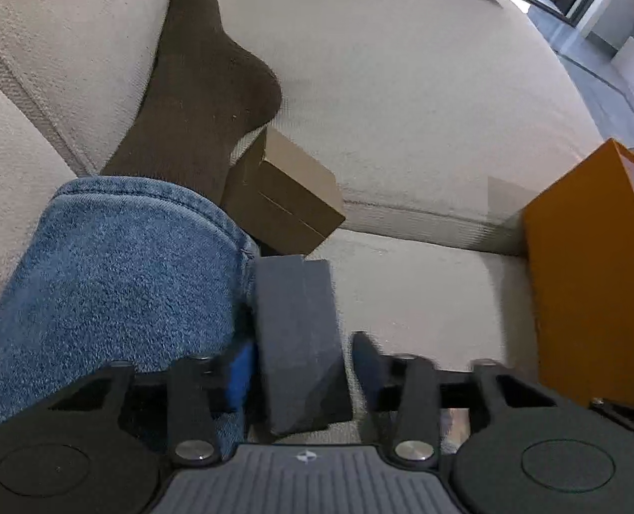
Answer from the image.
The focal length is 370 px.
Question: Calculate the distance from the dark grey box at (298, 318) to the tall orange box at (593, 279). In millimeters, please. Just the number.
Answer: 204

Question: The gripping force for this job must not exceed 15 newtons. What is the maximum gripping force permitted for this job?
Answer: The maximum permitted gripping force is 15 newtons.

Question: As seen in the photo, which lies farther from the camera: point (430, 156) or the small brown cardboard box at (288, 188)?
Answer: point (430, 156)

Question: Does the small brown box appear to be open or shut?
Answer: The small brown box appears to be shut.

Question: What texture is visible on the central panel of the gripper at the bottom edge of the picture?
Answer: The central panel has a ridged texture of parallel lines.

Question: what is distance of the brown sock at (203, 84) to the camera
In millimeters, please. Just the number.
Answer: 242

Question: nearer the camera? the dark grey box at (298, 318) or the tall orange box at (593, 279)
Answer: dark grey box

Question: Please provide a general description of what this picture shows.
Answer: The picture shows a black gripper above a pale upholstered seat on which a brown sock, blue denim fabric, a small brown box, a dark grey box and an orange box are placed.

